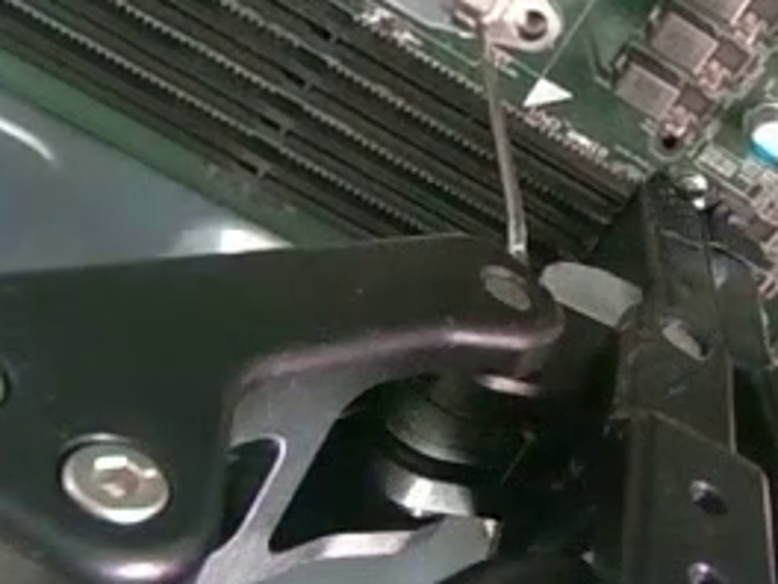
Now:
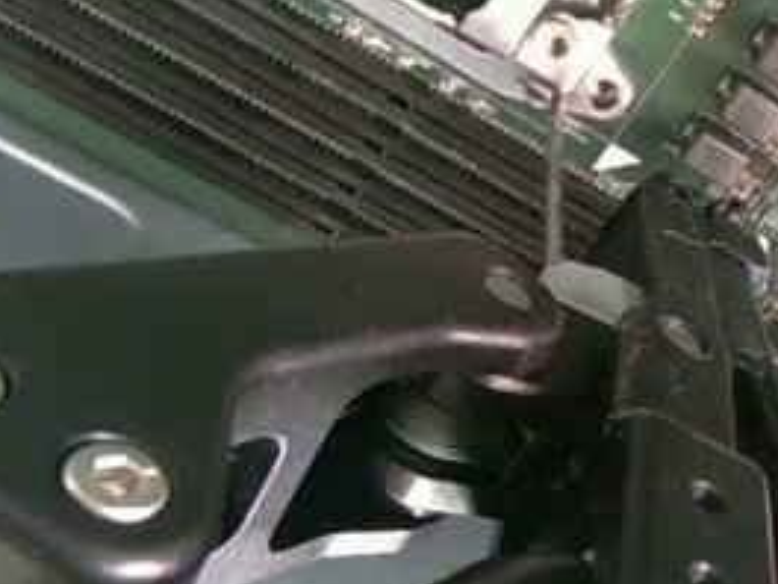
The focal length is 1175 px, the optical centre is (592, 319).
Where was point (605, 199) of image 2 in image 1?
[539, 137]
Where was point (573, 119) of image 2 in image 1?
[501, 51]
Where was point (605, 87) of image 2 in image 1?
[533, 17]
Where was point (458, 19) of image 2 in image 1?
out of view
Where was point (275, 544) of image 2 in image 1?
on the gripper
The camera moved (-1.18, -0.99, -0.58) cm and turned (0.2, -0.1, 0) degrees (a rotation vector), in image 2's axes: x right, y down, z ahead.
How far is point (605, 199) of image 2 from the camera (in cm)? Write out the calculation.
In image 1: (539, 137)
Lens distortion: small
Corrected for the turn = (539, 137) rotated by (-0.2, 0.1, 0) degrees = (541, 141)
Disparity in x = 541 - 605 = -64 px
Pixels from centre = 541 - 592 = -51 px
Depth = (focal length * move right - pixels from centre * move ahead) / disparity = (1175 * (-1.18) - (-51) * (-0.58)) / (-64) = (-1386.5 - 29.58) / (-64) = -1416.08 / (-64) = 22.1 cm
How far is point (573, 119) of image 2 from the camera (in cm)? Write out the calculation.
In image 1: (501, 51)
Lens distortion: small
Corrected for the turn = (501, 51) rotated by (-0.2, 0.1, 0) degrees = (503, 55)
Disparity in x = 503 - 573 = -70 px
Pixels from centre = 503 - 592 = -89 px
Depth = (focal length * move right - pixels from centre * move ahead) / disparity = (1175 * (-1.18) - (-89) * (-0.58)) / (-70) = (-1386.5 - 51.62) / (-70) = -1438.12 / (-70) = 20.5 cm
